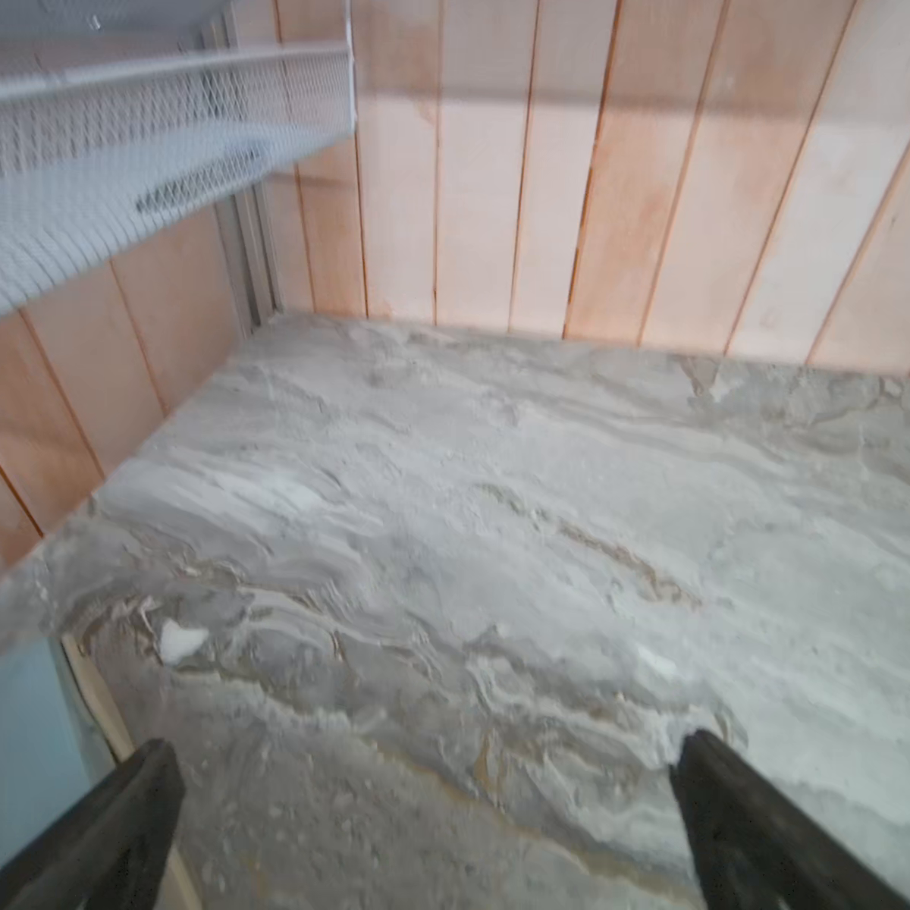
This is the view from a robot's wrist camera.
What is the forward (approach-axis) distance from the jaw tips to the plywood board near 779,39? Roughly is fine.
0.33 m.
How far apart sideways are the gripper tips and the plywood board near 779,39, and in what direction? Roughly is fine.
0.22 m to the right to line up with the plywood board near 779,39.
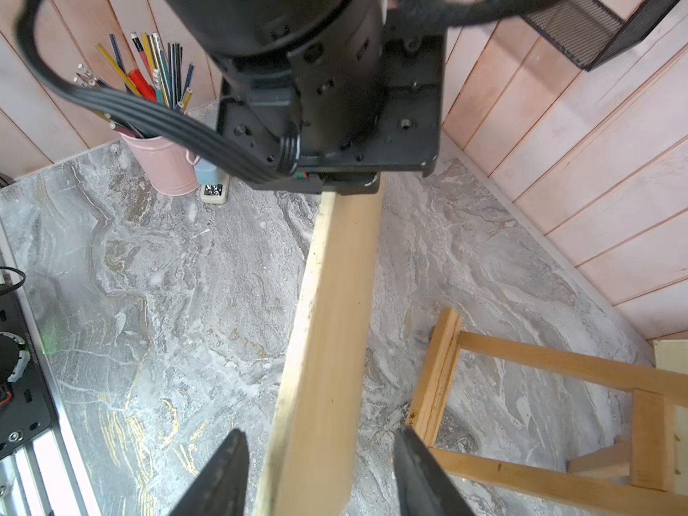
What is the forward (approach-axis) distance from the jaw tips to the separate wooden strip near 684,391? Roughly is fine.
0.10 m.
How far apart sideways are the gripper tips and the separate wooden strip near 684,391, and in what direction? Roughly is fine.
0.25 m to the right to line up with the separate wooden strip near 684,391.
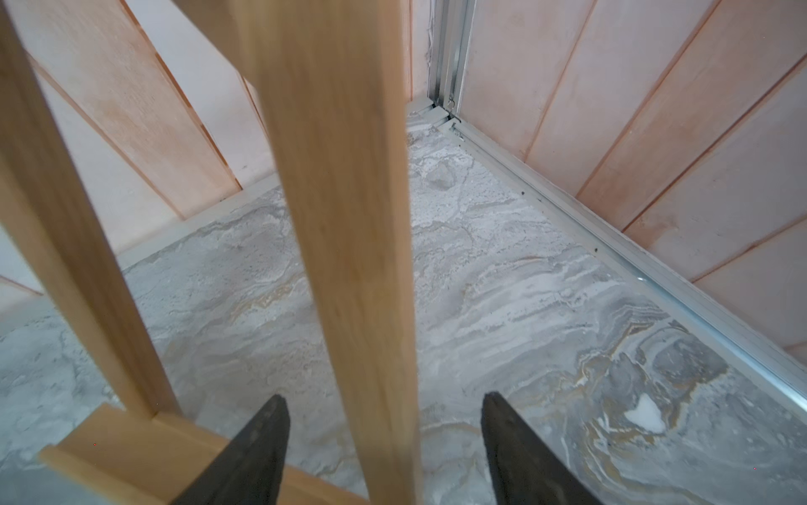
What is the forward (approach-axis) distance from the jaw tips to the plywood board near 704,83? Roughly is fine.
0.17 m.
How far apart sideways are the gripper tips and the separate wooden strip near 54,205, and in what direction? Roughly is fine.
0.10 m to the left to line up with the separate wooden strip near 54,205.
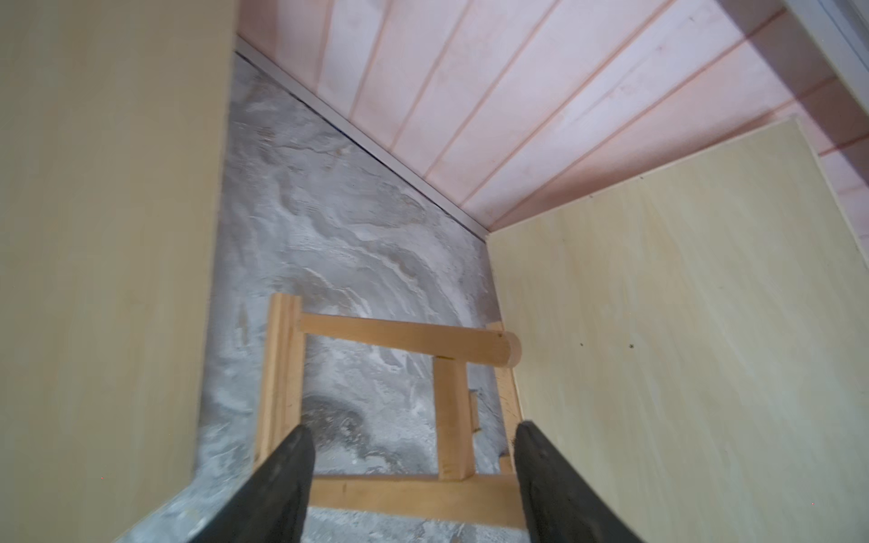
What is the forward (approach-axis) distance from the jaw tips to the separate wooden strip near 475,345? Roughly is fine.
0.08 m.
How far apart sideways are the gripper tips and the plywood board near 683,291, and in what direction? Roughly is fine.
0.26 m to the right to line up with the plywood board near 683,291.
